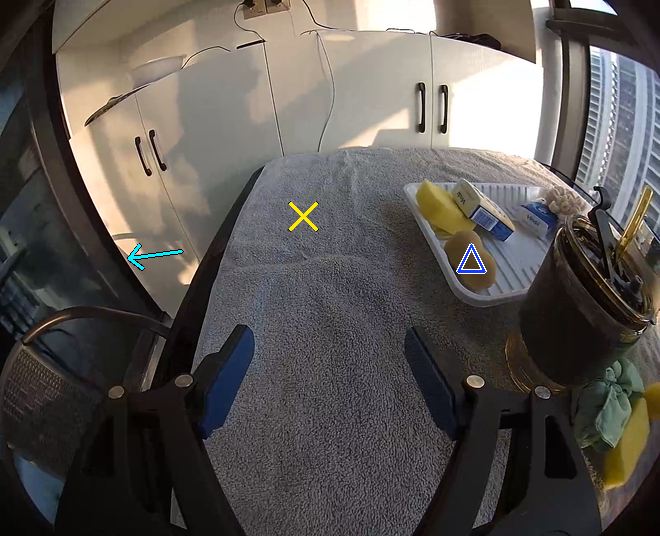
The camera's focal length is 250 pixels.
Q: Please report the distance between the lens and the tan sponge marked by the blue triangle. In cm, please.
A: 19.6
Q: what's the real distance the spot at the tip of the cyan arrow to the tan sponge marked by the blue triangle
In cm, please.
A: 113.8
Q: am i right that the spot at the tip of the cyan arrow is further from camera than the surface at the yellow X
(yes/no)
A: Yes.
